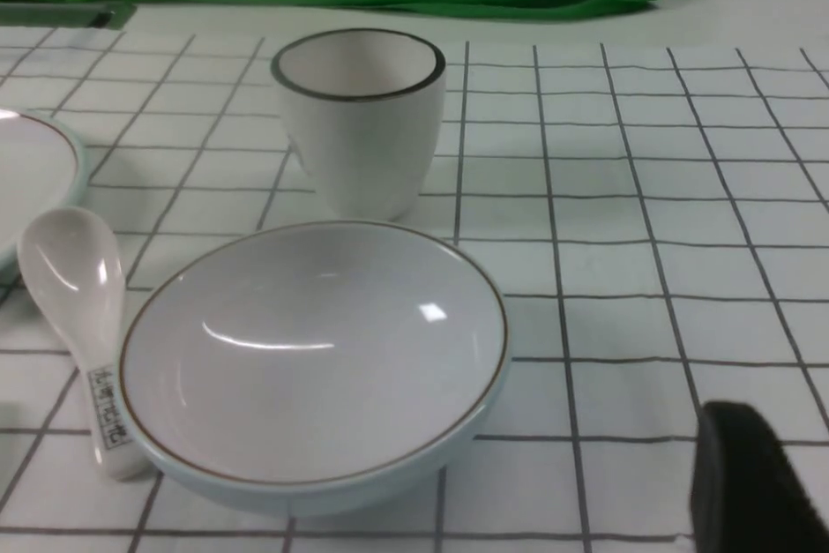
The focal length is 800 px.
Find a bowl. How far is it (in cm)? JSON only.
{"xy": [314, 360], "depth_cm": 32.3}
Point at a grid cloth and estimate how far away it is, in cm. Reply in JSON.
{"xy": [761, 220], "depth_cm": 41.4}
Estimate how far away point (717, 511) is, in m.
0.084
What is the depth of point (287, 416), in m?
0.299
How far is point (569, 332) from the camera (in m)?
0.342
